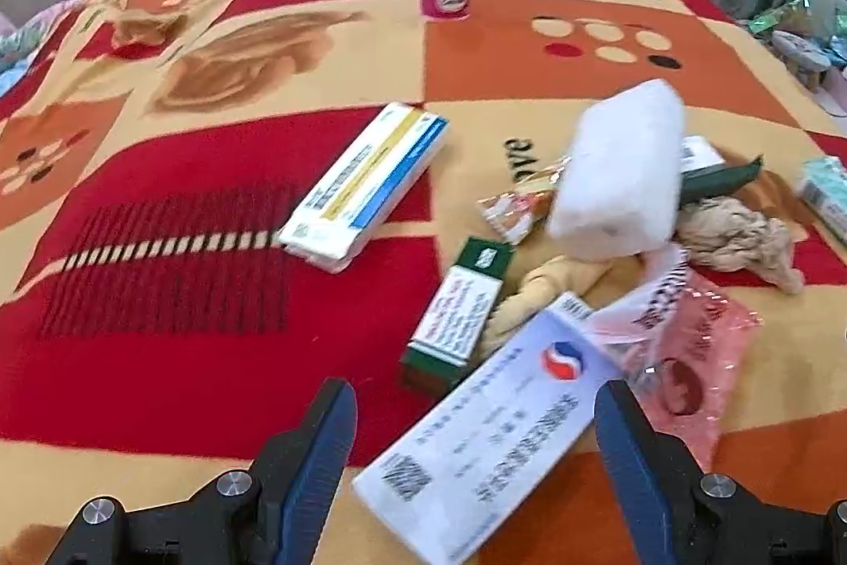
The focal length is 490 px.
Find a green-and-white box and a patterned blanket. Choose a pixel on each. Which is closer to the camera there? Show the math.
Green-and-white box: pixel (458, 318), depth: about 20.0 cm
Patterned blanket: pixel (180, 263), depth: about 23.4 cm
Depths: 20.0 < 23.4
Closer to the camera: green-and-white box
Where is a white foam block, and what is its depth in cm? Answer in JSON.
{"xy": [621, 187], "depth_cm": 20.1}
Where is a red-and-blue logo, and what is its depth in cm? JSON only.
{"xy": [562, 361], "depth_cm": 19.2}
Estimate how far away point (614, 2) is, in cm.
51.7
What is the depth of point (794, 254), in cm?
26.6
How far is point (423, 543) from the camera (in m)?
0.141
